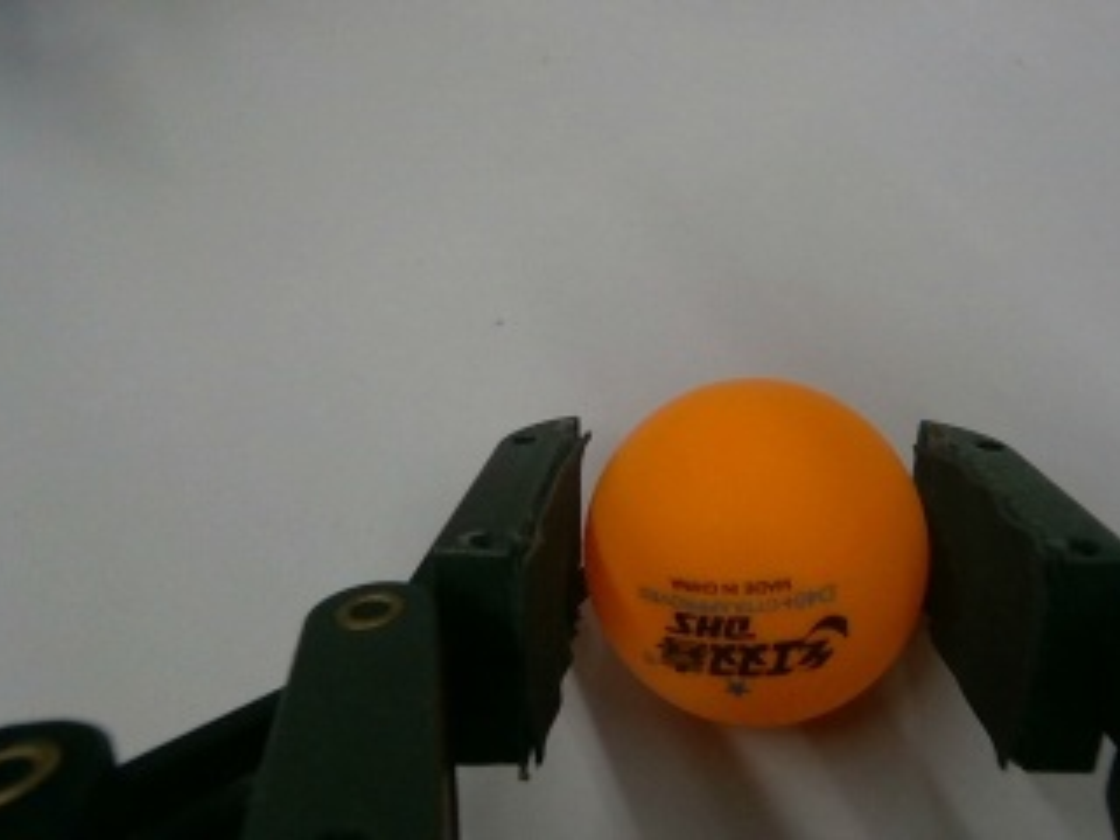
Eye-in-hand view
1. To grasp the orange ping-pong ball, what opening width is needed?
1.3 inches
